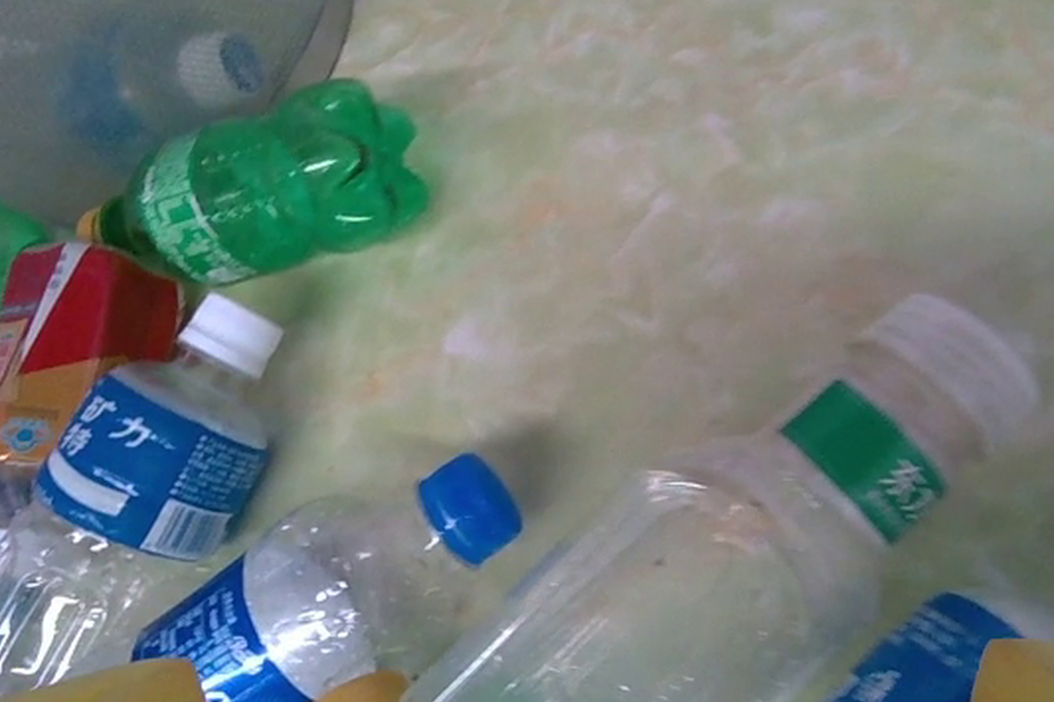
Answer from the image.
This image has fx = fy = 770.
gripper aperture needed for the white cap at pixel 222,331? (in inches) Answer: 1.2 inches.
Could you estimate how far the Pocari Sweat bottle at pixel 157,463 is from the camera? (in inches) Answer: 9.8 inches.
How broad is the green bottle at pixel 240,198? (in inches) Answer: 2.2 inches.
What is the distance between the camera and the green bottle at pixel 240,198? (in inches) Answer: 10.9 inches.
